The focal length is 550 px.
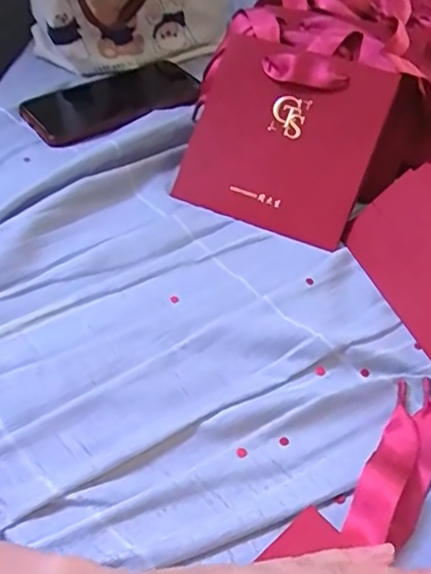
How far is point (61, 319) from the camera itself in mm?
358

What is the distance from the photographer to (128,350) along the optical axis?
13.33 inches

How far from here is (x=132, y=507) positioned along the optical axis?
274 millimetres

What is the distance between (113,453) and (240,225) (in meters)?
0.20

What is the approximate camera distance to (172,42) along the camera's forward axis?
1.954 ft

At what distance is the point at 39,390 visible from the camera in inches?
12.55

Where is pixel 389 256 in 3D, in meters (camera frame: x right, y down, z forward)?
(0.121, -0.021, 0.374)

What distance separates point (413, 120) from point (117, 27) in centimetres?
30.6

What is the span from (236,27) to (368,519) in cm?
37.7

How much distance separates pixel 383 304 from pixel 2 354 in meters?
0.24

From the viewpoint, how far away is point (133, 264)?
0.39m

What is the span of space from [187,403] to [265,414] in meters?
0.04

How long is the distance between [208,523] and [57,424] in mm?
98

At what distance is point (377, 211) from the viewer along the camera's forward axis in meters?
0.39

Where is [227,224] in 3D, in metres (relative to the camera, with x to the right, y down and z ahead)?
(0.009, -0.048, 0.419)

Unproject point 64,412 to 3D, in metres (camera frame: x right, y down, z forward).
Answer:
(-0.083, 0.069, 0.309)

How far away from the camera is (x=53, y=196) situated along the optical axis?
41.1 cm

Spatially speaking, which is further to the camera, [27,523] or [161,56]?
[161,56]

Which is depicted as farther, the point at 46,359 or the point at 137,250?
the point at 137,250

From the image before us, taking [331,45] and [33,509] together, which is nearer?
[33,509]

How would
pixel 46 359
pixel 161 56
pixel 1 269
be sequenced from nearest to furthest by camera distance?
pixel 46 359 < pixel 1 269 < pixel 161 56

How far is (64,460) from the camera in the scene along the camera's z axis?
0.29 meters

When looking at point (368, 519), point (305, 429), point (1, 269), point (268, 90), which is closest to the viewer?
point (368, 519)
